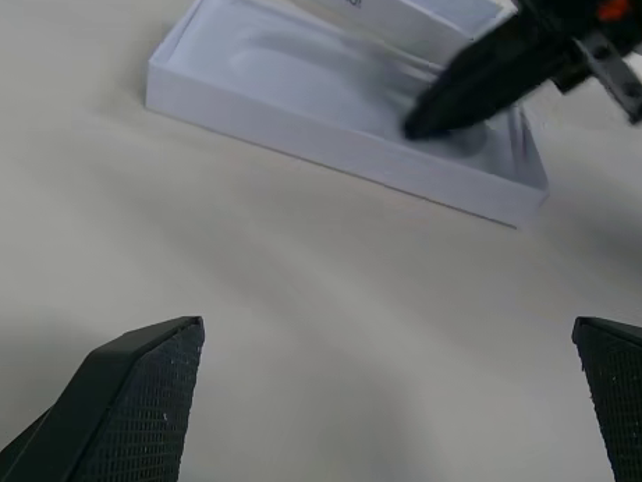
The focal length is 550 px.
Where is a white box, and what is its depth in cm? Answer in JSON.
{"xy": [258, 73], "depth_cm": 24.3}
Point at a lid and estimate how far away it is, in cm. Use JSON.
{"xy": [403, 0], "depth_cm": 32.6}
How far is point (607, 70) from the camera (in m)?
0.21
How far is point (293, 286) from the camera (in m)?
0.17
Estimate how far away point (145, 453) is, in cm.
7.3
